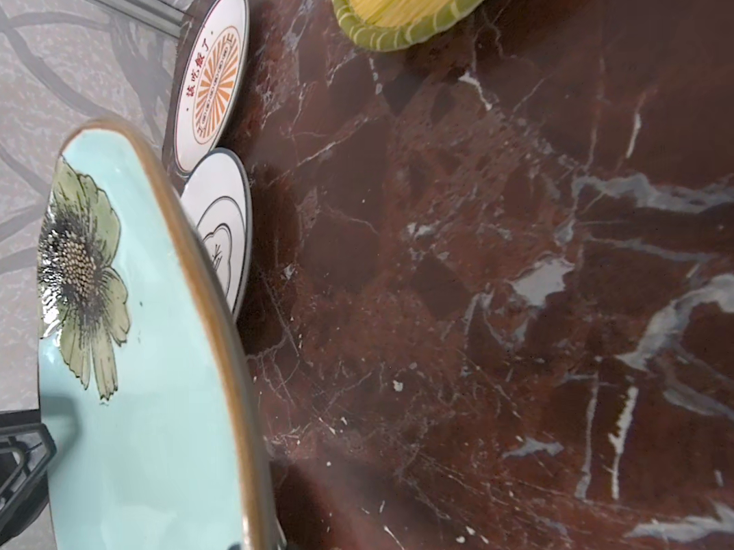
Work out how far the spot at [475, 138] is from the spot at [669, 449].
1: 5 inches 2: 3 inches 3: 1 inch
1
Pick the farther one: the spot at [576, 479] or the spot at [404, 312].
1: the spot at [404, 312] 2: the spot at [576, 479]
1
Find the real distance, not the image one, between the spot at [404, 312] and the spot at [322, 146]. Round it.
5 inches
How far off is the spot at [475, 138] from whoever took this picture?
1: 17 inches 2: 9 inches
2
